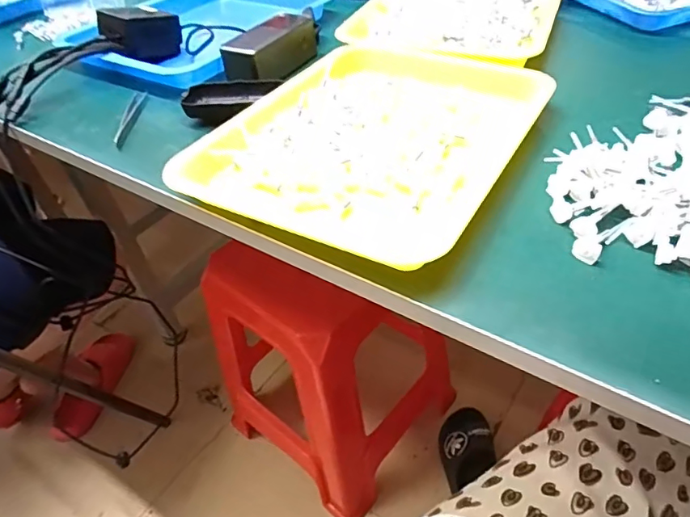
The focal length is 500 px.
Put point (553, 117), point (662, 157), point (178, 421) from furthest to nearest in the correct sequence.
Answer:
point (178, 421), point (553, 117), point (662, 157)

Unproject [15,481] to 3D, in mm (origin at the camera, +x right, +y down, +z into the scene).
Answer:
(-685, 468, 1113)

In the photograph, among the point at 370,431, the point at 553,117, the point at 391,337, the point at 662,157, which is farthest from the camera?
the point at 391,337

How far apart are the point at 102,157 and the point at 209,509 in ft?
2.446

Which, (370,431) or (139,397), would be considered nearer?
(370,431)

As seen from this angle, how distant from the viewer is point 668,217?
0.352 meters

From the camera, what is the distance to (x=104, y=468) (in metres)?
1.091

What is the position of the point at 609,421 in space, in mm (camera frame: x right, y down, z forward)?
(239, 147, 435)

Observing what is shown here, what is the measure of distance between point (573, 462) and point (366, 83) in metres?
0.434

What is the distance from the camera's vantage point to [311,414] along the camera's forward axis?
781mm

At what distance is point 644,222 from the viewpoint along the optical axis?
14.18 inches

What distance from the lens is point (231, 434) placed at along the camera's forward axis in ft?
3.584

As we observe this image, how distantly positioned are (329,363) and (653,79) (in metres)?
0.527

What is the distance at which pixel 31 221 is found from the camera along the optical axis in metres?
0.796

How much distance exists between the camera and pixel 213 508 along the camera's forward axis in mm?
991

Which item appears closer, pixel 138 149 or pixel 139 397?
pixel 138 149

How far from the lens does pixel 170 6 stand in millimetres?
837

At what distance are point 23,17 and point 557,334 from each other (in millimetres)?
988

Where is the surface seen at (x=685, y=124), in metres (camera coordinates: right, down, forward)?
(0.325, -0.128, 0.455)

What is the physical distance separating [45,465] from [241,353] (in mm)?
526

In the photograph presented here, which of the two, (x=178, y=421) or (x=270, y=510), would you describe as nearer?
(x=270, y=510)

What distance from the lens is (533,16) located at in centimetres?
66.5

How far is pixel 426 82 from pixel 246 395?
26.04 inches
